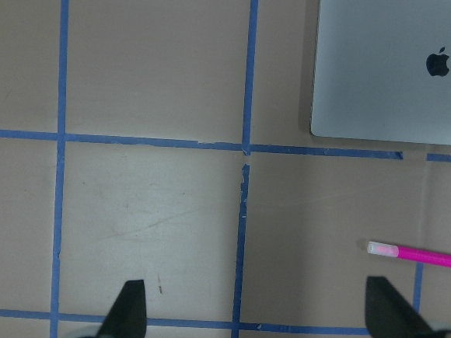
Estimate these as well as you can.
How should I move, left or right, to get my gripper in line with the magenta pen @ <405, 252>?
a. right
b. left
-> a. right
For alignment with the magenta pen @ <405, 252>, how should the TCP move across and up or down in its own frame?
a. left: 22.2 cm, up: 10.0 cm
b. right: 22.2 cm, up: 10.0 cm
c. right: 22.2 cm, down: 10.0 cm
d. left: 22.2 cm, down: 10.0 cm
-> c. right: 22.2 cm, down: 10.0 cm
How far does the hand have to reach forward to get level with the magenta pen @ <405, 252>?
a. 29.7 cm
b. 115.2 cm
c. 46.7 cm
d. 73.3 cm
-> a. 29.7 cm
